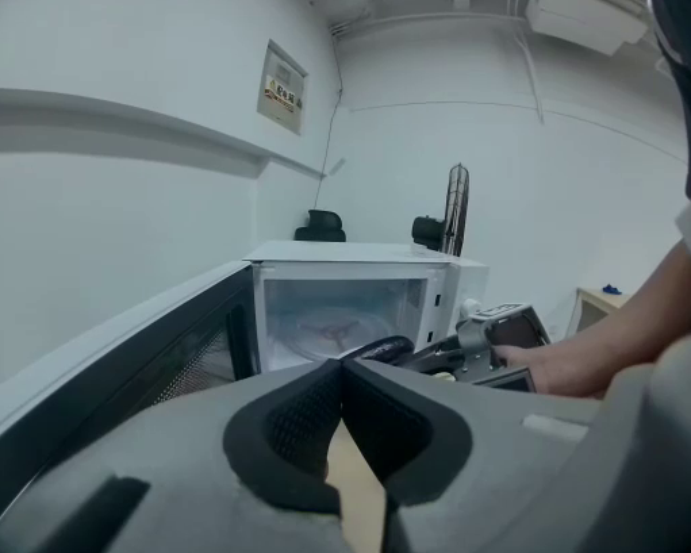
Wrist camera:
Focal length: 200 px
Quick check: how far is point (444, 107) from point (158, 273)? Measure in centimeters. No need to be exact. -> about 227 centimeters
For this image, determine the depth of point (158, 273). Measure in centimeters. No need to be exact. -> about 75 centimeters
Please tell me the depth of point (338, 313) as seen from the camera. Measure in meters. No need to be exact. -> about 0.59 meters
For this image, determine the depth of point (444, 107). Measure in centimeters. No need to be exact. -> about 129 centimeters
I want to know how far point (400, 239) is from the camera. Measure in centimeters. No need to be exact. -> about 166 centimeters
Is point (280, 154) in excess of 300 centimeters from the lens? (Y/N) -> N
